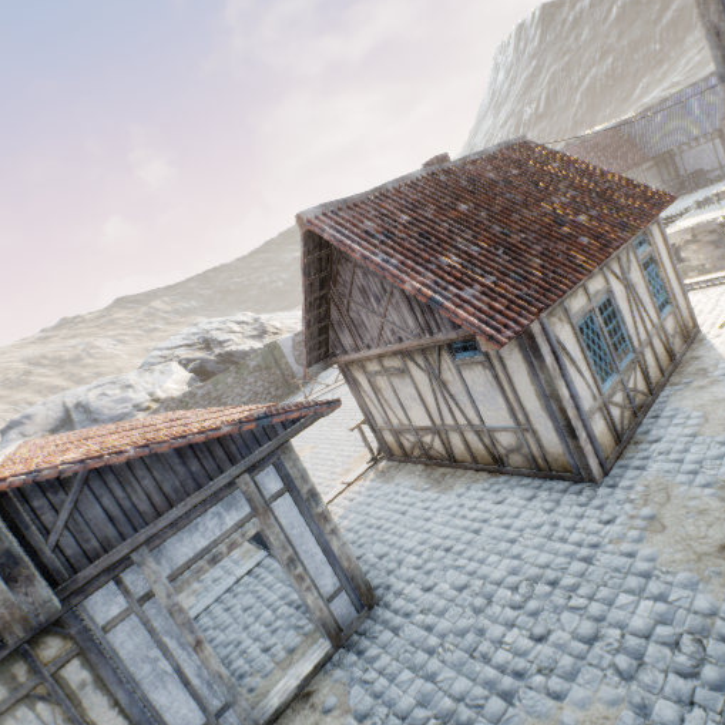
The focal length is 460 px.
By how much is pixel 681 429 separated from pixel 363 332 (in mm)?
6042

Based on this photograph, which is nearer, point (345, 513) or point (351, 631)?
point (351, 631)

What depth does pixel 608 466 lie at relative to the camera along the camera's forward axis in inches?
286

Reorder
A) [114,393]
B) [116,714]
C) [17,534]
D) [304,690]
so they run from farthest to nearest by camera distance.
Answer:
1. [114,393]
2. [304,690]
3. [116,714]
4. [17,534]

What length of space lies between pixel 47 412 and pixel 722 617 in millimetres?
30546

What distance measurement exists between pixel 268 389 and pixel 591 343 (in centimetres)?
2181

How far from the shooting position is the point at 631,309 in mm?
8340

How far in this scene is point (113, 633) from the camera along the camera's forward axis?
549 cm

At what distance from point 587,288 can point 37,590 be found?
8.35 meters

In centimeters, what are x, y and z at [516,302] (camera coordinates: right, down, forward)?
(235, -92, 671)

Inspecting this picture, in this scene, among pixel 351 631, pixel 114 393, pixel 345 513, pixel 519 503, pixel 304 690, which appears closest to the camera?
pixel 304 690

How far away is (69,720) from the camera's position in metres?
5.23

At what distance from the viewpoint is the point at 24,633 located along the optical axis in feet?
16.0

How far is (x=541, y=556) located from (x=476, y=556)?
107 centimetres

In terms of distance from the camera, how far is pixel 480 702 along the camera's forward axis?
506 cm

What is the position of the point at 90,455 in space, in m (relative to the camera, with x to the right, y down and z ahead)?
(-3.08, 1.03, 5.56)

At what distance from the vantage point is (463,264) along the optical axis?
24.1ft

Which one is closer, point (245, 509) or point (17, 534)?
point (17, 534)

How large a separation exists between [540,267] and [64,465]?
7.18 meters

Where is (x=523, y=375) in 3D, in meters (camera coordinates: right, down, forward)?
(2.64, 0.19, 7.24)

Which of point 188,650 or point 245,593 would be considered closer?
point 188,650

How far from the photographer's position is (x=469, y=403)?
8576 mm

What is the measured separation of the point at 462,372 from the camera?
27.2 feet
